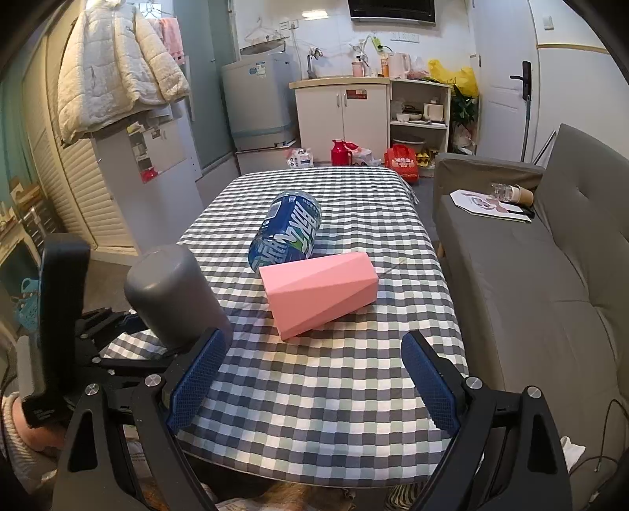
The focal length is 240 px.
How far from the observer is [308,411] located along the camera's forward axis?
6.40 inches

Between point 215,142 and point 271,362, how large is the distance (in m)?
1.929

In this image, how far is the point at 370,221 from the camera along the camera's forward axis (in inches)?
13.84

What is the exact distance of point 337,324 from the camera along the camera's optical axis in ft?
0.727

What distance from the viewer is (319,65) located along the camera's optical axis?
1606 mm

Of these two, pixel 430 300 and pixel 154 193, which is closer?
pixel 430 300

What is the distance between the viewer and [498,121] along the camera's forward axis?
1099 millimetres

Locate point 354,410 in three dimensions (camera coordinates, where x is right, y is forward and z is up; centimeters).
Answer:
(3.0, 16.0, -11.2)

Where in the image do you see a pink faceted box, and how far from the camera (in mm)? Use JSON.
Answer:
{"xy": [320, 293], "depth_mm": 191}

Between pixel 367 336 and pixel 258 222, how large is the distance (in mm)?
261

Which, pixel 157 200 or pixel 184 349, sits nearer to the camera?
pixel 184 349

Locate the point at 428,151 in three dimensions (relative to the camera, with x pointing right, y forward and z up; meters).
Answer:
(0.965, 1.737, 0.956)

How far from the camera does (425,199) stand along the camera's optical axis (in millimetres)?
1440

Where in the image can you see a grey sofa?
(550,275)

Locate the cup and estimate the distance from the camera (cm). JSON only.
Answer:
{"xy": [173, 295], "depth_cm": 14.9}

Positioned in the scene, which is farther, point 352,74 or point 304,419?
point 352,74

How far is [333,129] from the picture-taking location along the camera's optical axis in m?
1.671

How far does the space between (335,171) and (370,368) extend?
45.2 centimetres

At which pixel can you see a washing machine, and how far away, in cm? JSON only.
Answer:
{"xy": [258, 106], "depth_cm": 156.5}

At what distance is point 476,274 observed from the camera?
528 mm

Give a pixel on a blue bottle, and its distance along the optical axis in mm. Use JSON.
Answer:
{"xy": [287, 232], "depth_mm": 232}

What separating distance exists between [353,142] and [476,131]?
1.108 meters
